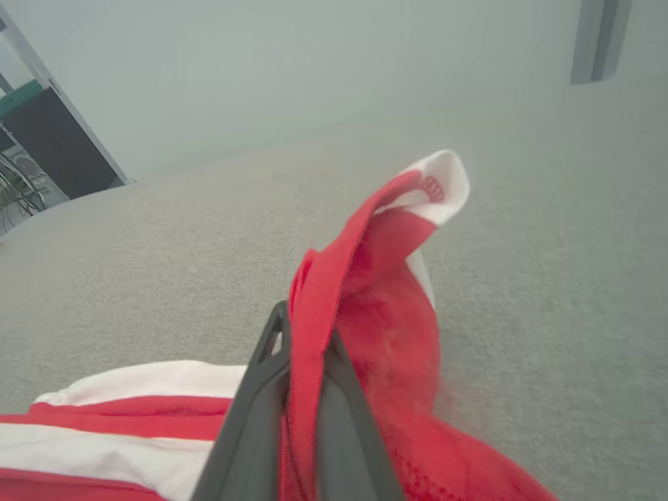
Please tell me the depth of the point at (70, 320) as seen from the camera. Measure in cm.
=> 24.9
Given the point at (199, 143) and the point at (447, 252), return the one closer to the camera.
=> point at (447, 252)
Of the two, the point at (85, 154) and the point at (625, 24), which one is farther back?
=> point at (85, 154)
